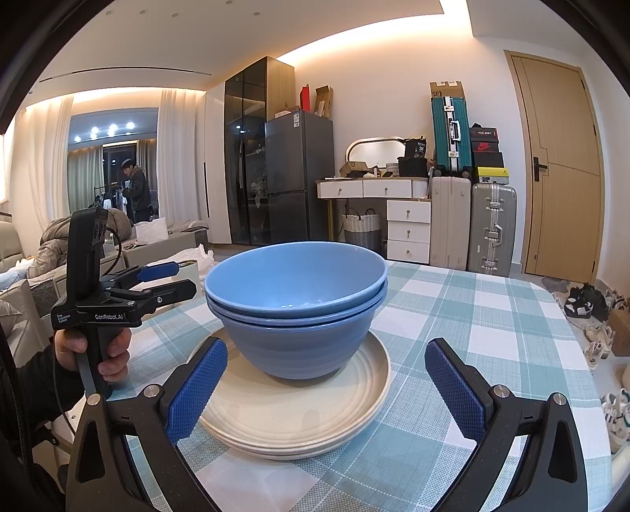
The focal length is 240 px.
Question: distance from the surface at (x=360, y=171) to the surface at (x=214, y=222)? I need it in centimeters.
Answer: 240.2 centimeters

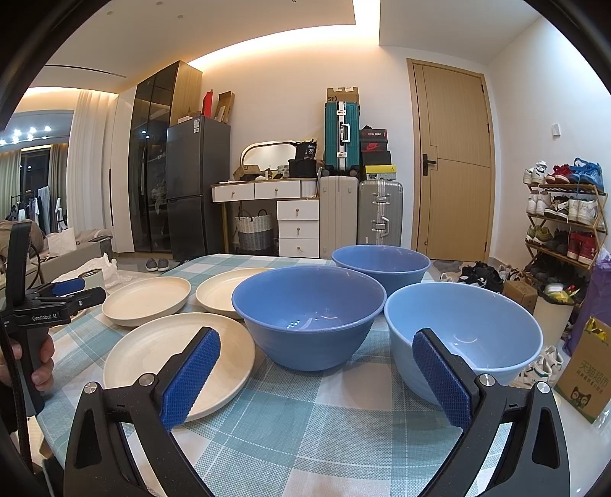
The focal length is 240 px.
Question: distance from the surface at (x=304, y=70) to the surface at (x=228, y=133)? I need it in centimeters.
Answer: 114.3 centimeters

